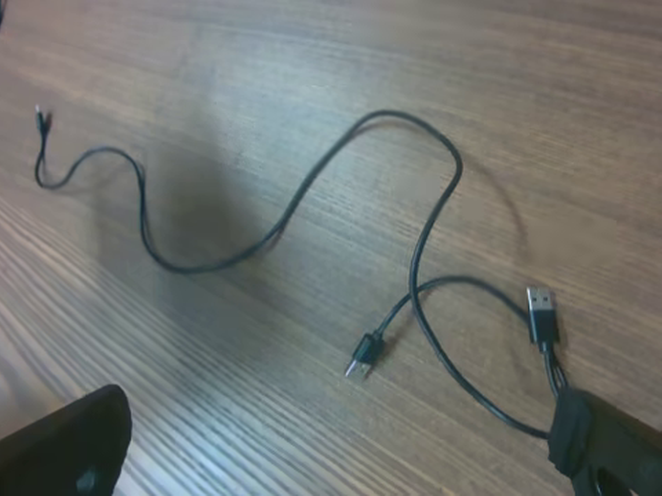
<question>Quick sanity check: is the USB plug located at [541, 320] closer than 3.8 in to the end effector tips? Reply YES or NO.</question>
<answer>NO</answer>
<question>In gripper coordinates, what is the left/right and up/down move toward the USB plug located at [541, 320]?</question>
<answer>right 4.0 in, down 2.5 in</answer>
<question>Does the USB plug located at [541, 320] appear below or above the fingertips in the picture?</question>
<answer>above</answer>
